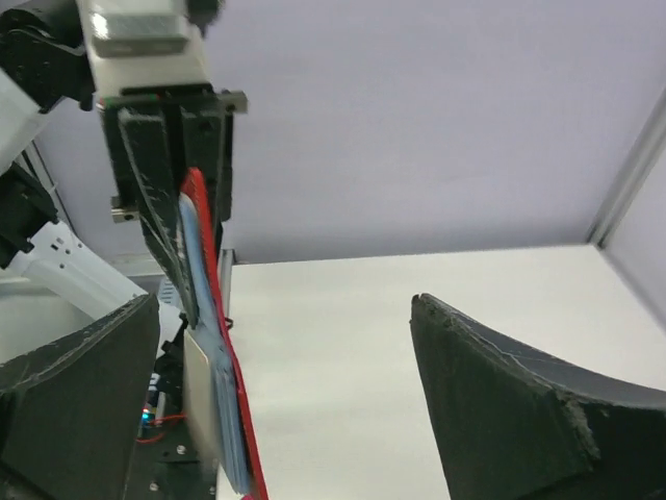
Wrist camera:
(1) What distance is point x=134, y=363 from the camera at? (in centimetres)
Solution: 11.6
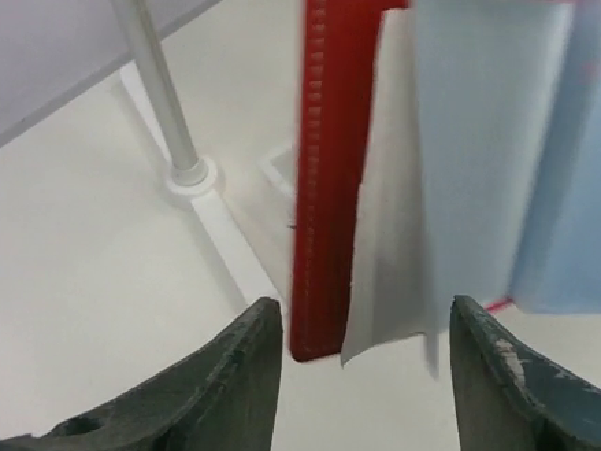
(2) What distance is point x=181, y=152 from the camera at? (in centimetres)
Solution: 58.1
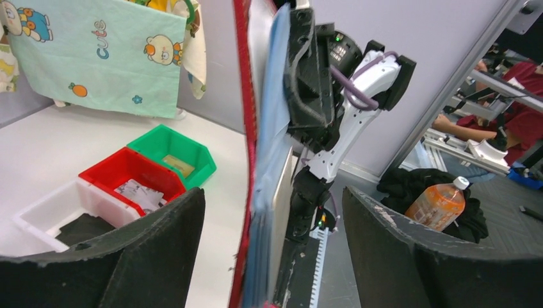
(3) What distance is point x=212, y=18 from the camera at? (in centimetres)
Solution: 80.9
